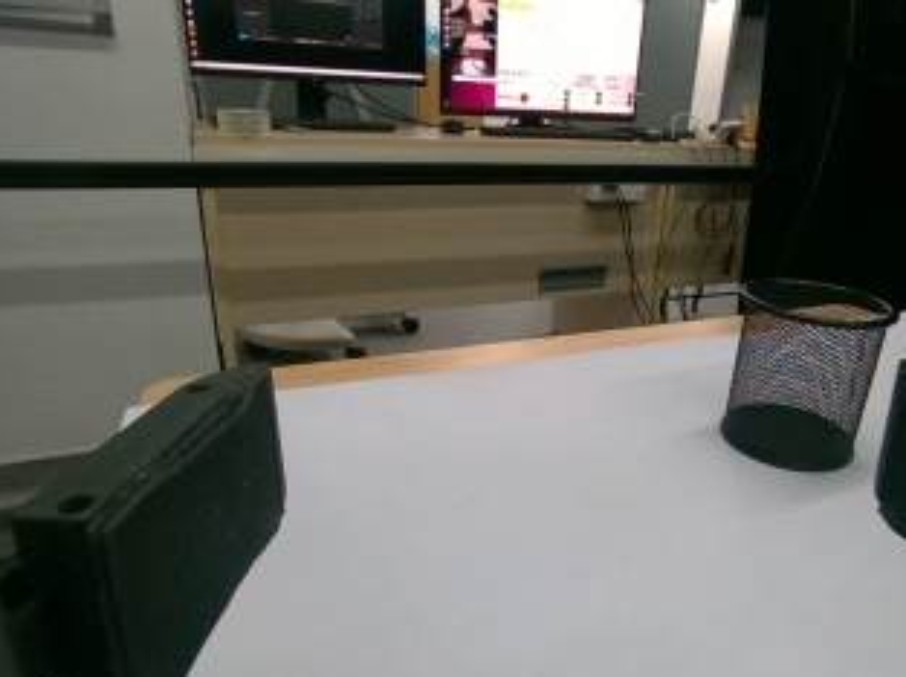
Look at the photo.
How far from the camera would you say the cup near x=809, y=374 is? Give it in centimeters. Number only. 36.2
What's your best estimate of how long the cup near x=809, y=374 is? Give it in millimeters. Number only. 124
